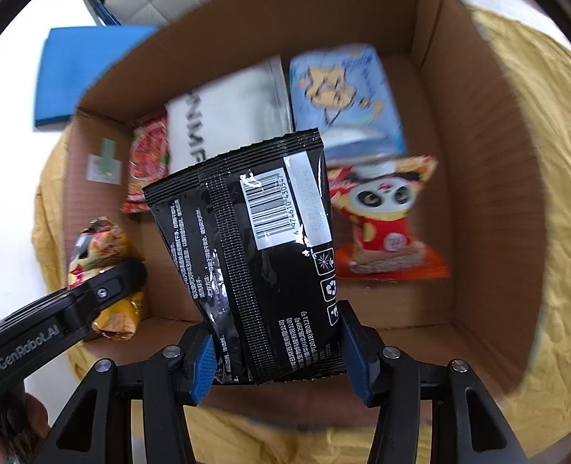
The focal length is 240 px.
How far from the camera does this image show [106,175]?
0.666ft

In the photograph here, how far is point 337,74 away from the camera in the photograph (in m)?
0.134

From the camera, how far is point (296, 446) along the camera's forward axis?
19.2 centimetres

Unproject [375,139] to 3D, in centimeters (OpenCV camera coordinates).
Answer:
(5.3, -5.5, 12.9)

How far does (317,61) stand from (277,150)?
10.9 centimetres

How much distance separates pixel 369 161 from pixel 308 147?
6.4cm

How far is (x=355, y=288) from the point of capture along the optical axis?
177 millimetres

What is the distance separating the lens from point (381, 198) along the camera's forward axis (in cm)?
13.1

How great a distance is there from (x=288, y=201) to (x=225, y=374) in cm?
7.9

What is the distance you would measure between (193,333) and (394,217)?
121mm

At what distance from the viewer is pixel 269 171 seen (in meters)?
0.084

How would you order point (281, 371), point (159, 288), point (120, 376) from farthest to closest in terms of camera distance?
point (159, 288) > point (281, 371) > point (120, 376)

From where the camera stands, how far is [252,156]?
0.275 feet

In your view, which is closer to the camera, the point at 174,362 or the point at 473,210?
the point at 174,362

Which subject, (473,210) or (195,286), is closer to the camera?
(195,286)

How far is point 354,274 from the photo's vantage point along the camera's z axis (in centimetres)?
15.4

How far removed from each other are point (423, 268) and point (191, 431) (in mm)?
343

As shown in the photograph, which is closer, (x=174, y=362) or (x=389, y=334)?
(x=174, y=362)

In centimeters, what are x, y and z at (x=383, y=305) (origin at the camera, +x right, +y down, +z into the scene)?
(7.7, 5.7, 17.0)

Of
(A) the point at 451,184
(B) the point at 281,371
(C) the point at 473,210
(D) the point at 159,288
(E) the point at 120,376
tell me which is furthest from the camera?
(D) the point at 159,288

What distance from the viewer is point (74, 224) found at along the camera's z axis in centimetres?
16.6

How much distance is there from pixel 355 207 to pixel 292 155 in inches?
2.66

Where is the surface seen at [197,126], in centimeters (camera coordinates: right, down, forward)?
(-6.2, -7.6, 15.3)
